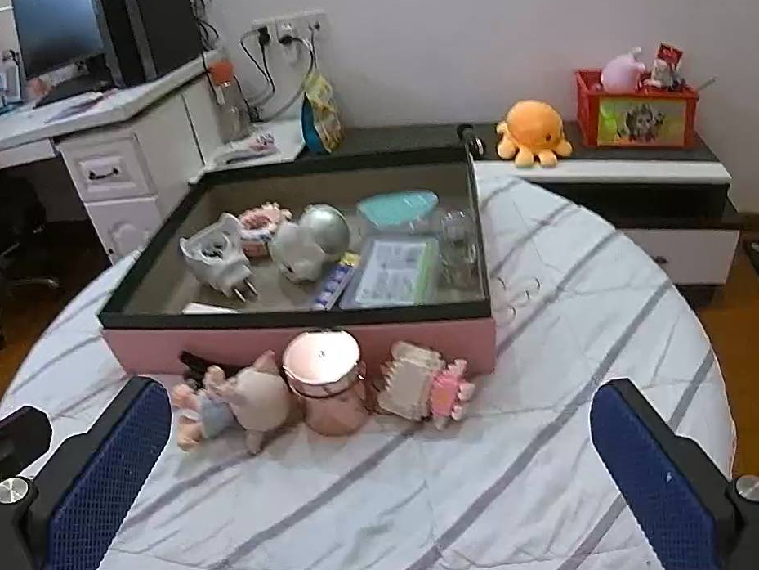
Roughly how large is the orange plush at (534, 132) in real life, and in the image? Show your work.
Physical size ≈ 15.4 cm
Opposite edges: (534, 100), (534, 162)
Size in the image = 162 − 100 = 62 px
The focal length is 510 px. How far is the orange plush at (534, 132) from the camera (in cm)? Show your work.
Distance from the camera = focal length × physical size ÷ size in the image = 510 × 15.4 ÷ 62 = 126.7 cm
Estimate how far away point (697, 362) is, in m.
0.279
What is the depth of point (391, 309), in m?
0.293
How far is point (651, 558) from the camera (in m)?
0.182
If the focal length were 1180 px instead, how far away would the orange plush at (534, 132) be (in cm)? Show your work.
Distance from the camera = focal length × physical size ÷ size in the image = 1180 × 15.4 ÷ 62 = 293.1 cm
